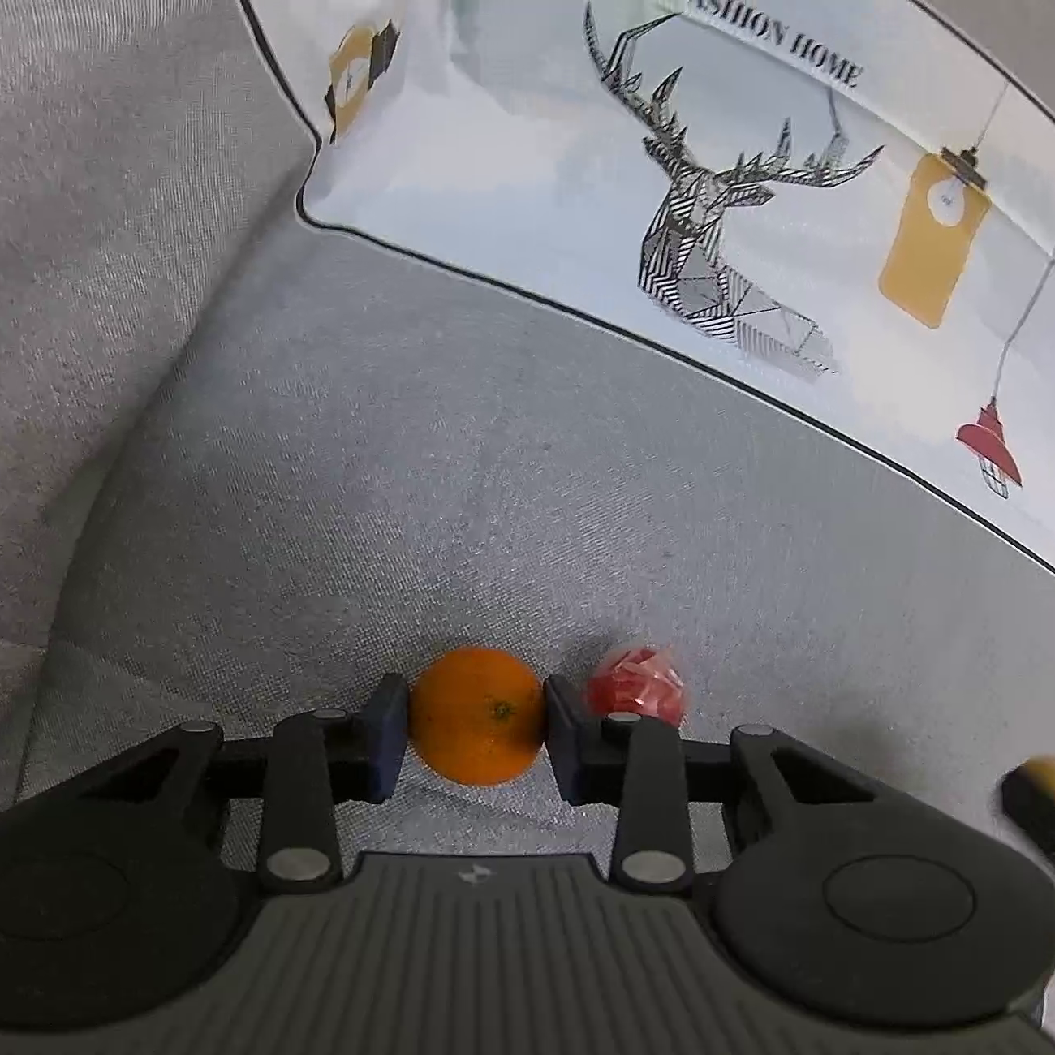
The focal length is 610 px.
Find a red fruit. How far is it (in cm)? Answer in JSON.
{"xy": [639, 679], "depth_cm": 16.4}
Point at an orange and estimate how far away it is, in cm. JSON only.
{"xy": [477, 704], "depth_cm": 15.1}
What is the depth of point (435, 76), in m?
0.27
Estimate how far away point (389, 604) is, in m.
0.18
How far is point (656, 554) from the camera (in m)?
0.21
